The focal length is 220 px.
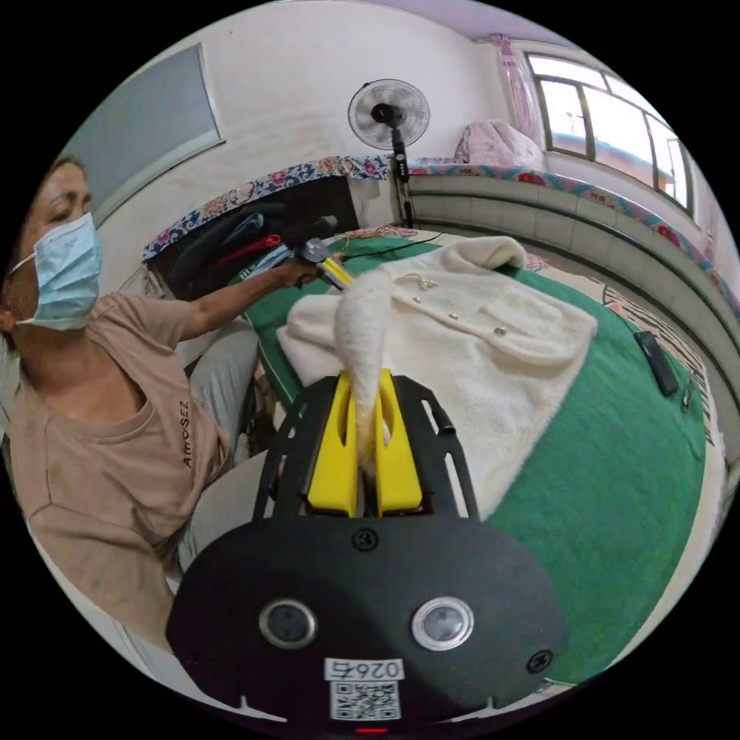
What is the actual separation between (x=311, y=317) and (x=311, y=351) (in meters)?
0.096

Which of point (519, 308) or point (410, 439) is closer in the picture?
point (410, 439)

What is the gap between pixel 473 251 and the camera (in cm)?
59.0

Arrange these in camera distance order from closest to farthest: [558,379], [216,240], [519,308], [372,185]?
1. [558,379]
2. [519,308]
3. [216,240]
4. [372,185]

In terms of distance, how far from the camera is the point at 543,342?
0.366 meters

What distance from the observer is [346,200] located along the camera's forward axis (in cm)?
137.0

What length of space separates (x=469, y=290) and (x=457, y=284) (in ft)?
0.166

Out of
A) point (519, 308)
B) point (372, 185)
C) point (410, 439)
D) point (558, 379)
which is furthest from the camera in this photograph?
point (372, 185)

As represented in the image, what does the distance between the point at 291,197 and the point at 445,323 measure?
1.502 metres

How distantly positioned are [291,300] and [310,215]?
106.9cm

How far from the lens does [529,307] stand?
17.53 inches

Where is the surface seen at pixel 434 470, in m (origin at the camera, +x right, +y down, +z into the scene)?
(0.022, 0.032, 0.068)

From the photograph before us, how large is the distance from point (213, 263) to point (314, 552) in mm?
1077

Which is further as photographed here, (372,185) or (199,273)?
(372,185)

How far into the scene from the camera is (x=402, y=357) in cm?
45.1

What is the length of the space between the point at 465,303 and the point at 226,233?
921 mm

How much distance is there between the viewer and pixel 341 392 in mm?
101

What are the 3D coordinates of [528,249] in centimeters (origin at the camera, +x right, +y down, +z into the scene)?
(108.8, -86.8, 110.9)

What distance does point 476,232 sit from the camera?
1.356 meters

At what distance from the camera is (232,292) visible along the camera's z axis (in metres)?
0.451

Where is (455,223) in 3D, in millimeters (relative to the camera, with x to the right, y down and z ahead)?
(696, -1249, 1454)

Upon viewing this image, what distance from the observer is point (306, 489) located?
0.062 meters
